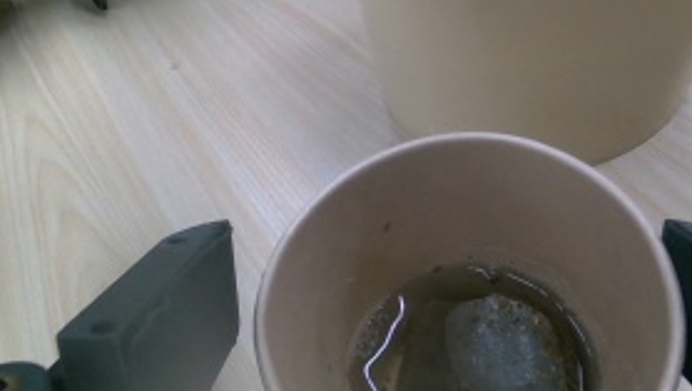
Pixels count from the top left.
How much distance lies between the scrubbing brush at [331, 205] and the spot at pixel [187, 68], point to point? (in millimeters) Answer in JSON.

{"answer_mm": null}

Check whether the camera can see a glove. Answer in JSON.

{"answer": false}

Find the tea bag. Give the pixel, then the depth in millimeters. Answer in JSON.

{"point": [504, 359], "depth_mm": 124}

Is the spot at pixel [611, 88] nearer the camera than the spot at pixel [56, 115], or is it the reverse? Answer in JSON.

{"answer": "spot at pixel [611, 88]"}

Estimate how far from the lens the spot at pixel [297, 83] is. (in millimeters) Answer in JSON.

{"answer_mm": 272}

